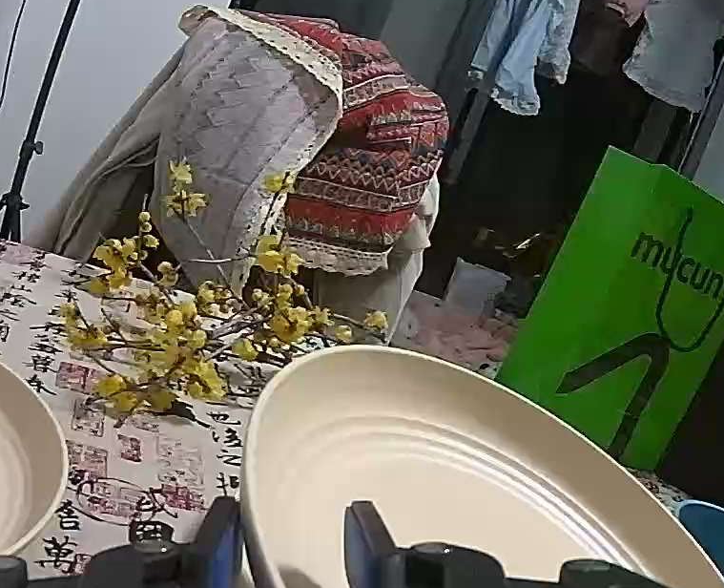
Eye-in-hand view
the spot at (x=463, y=399) camera distance (inches) = 10
the spot at (x=585, y=276) distance from lens (inches) = 25
3D distance between the spot at (x=602, y=135) and the spot at (x=319, y=221) (inches) = 99
